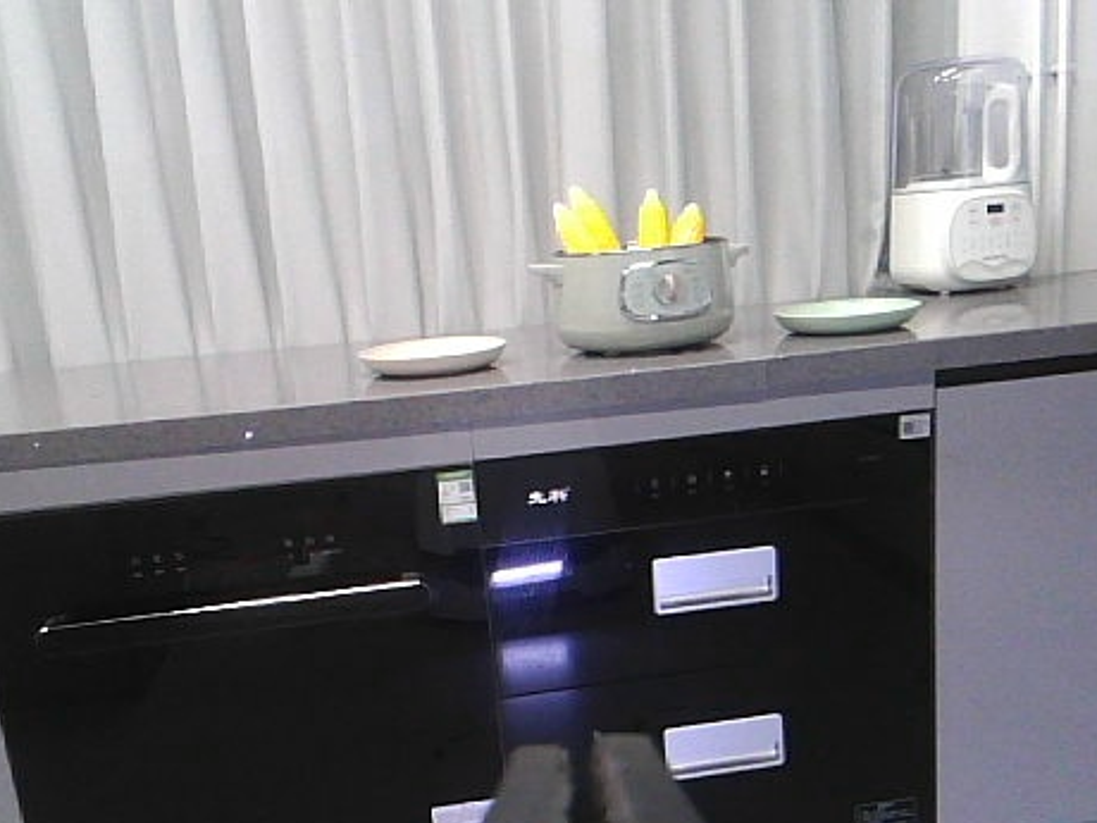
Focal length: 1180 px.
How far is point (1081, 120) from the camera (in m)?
2.055
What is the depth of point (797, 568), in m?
1.523
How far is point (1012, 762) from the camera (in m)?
1.646
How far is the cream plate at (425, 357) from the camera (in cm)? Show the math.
True size ≈ 17.9 cm
Endpoints: (361, 361), (501, 354)
Size in pixels = √((501 - 361)² + (361 - 354)²) = 140 px
Depth = focal length × true size / size in pixels = 1180 × 17.9 / 140 = 150.9 cm
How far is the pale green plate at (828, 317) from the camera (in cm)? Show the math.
True size ≈ 18.1 cm
Endpoints: (776, 321), (917, 312)
Size in pixels = √((917 - 776)² + (321 - 312)²) = 141 px
Depth = focal length × true size / size in pixels = 1180 × 18.1 / 141 = 151.5 cm
